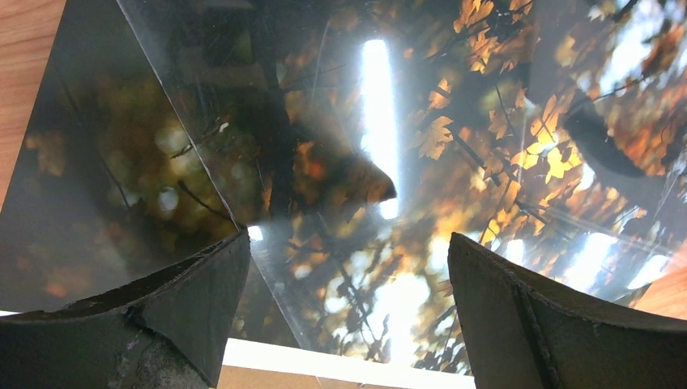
Where along the depth axis is point column 468, row 40, counting from the camera (m)? Roughly is fine. Tell me briefly.
Answer: Somewhere near 0.15 metres.
Work out whether point column 351, row 332 or point column 283, row 36 is the more distant one. Tell me briefly.
Answer: Point column 351, row 332, by depth.
Looking at this photo, what's the depth of point column 2, row 113 (m)? Roughly is fine. Answer in a sentence.
Answer: Point column 2, row 113 sits about 0.11 metres away.
